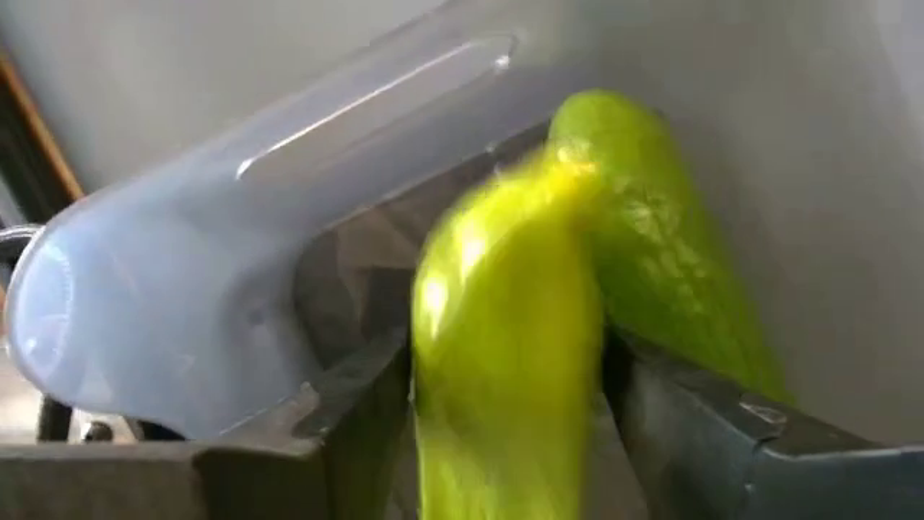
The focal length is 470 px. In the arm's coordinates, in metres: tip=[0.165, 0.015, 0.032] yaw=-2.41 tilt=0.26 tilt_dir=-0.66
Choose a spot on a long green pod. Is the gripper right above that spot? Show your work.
Long green pod: pixel (504, 360)
Going straight down, the gripper lands at: (509, 346)
Error right in the image ≈ -0.002 m
Error up in the image ≈ 0.003 m
Image right, in the arm's axes = (cos(yaw), sin(yaw)) = (cos(-2.41), sin(-2.41)) = (-0.744, -0.668)
Image up, in the arm's axes = (-sin(yaw), cos(yaw)) = (0.668, -0.744)
Move = error right × image right + error up × image up = -0.002 × (-0.744, -0.668) + 0.003 × (0.668, -0.744) = (0.003, -0.001) m
Target = tip + move = (0.165, 0.015) + (0.003, -0.001) = (0.168, 0.014) m
Distance to move = √(0.003² + (-0.001)²) = 0.003 m
Lined up (within 0.02 m)? 0.003 < 0.02, so yes
